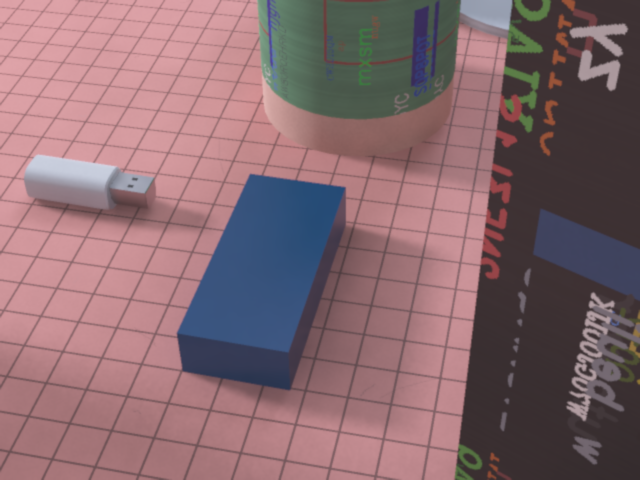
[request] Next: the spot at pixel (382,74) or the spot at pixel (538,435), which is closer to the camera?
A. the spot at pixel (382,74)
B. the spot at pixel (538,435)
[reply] B
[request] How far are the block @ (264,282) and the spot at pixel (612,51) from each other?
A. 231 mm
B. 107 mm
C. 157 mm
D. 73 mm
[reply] C
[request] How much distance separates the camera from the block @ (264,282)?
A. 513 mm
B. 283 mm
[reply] B
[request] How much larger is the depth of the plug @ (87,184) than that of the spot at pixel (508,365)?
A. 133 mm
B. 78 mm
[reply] A
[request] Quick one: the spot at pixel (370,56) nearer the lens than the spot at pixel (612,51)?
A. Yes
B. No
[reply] B
